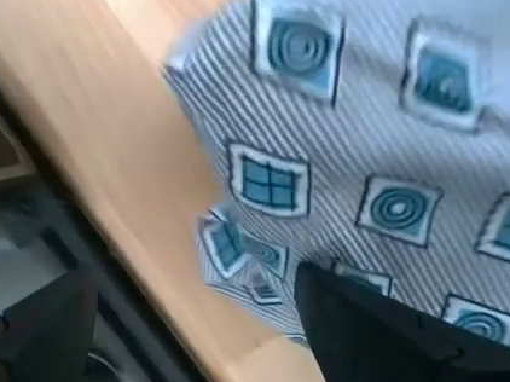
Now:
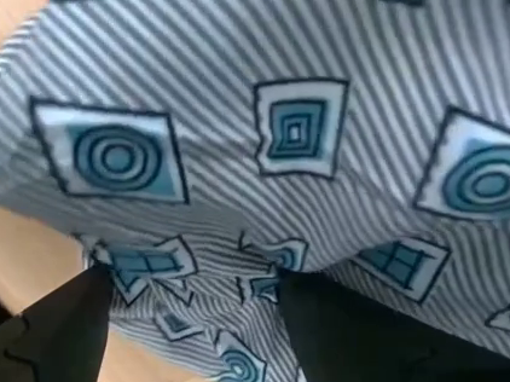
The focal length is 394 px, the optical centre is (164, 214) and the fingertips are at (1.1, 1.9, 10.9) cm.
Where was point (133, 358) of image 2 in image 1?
[230, 313]
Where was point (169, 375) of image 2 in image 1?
[259, 331]
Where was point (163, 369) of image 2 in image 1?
[254, 324]
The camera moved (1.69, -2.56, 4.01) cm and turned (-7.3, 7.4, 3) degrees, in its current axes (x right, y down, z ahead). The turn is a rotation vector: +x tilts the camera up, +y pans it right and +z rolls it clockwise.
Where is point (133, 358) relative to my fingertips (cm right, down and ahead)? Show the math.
Same point in image 1: (230, 313)
Lens distortion: small
Without the rotation = (230, 313) rotated by (7.3, -7.4, -3) degrees = (181, 258)
Parallax in y = 258 − 358 = -100 px
Pixels from centre = 258 − 214 = 44 px
Depth = (focal length × move down − pixels from centre × move ahead) / parallax = (394 × (-2.56) − 44 × 4.01) / (-100) = (-1008.64 − 176.44) / (-100) = -1185.08 / (-100) = 11.9 cm
Right of the camera = (x − centre x) × depth / focal length = (133 − 164) × 11.9 / 394 = -0.9 cm
Down from the camera = (y − centre y) × depth / focal length = (358 − 214) × 11.9 / 394 = 4.3 cm
Offset = (right, down, depth) − fingertips = (-0.9, 4.3, 11.9) − (1.1, 1.9, 10.9) = (-2.0, 2.4, 1.0) cm
Between the fingers? no
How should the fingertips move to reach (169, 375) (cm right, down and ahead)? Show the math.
Same point in image 1: (259, 331)
Lens distortion: small
Without the rotation = (259, 331) rotated by (7.3, -7.4, -3) degrees = (209, 273)
Parallax in y = 273 − 375 = -102 px
Pixels from centre = 273 − 214 = 59 px
Depth = (focal length × move down − pixels from centre × move ahead) / parallax = (394 × (-2.56) − 59 × 4.01) / (-102) = (-1008.64 − 236.59) / (-102) = -1245.23 / (-102) = 12.2 cm
Right of the camera = (x − centre x) × depth / focal length = (169 − 164) × 12.2 / 394 = 0.2 cm
Down from the camera = (y − centre y) × depth / focal length = (375 − 214) × 12.2 / 394 = 5.0 cm
Offset = (right, down, depth) − fingertips = (0.2, 5.0, 12.2) − (1.1, 1.9, 10.9) = (-0.9, 3.1, 1.3) cm
Between the fingers? no
